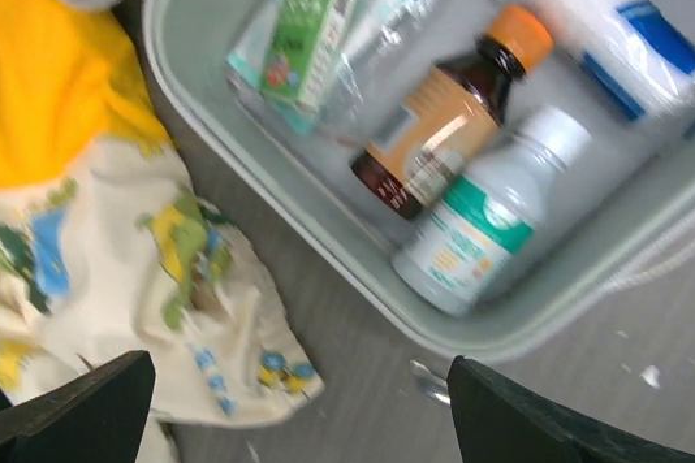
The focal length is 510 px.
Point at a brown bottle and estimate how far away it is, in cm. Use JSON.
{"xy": [452, 115], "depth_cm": 22.4}
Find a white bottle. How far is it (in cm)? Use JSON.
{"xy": [492, 208], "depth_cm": 22.6}
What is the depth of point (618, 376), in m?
0.271
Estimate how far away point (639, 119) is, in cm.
22.0
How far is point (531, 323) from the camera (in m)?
0.203
